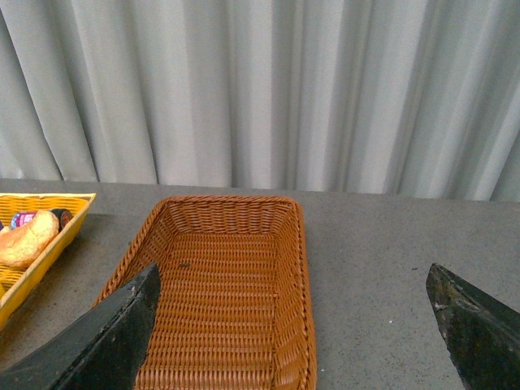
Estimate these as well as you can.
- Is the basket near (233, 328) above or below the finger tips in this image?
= below
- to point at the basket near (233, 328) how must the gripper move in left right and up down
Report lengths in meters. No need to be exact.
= left 0.04, down 0.27
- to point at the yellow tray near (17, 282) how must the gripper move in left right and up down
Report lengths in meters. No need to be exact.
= left 0.32, down 0.23
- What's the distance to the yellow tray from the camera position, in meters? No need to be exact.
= 0.41
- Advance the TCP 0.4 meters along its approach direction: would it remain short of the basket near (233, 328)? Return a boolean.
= false
